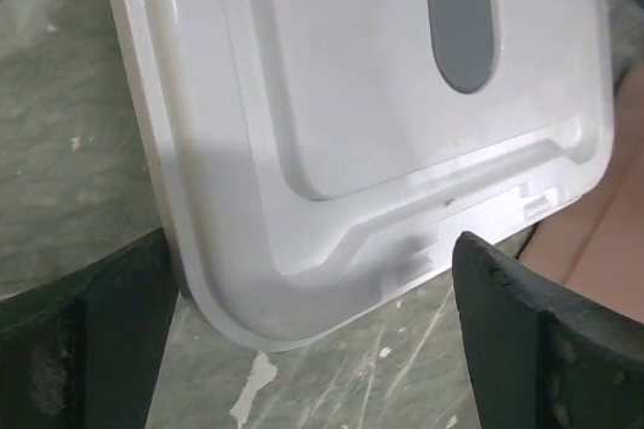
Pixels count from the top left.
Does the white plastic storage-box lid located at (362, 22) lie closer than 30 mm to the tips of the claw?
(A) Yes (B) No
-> (B) No
